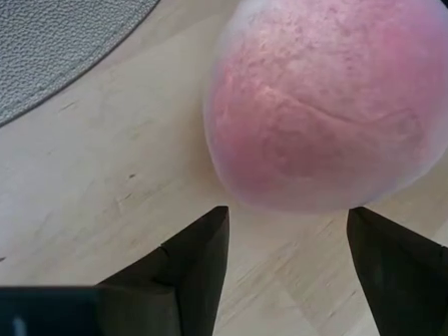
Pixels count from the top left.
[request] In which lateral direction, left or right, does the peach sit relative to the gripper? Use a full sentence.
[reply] Relative to the end effector, the peach falls on the right.
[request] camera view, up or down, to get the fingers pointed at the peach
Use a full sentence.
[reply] From the wrist cam's viewpoint, getting the tool on the peach means going up.
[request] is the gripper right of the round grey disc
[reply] Yes
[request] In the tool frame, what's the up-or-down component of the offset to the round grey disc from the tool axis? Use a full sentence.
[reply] Aligning the fingers with the round grey disc, as seen in the wrist camera, takes a vertical move of 2.4 inches up.
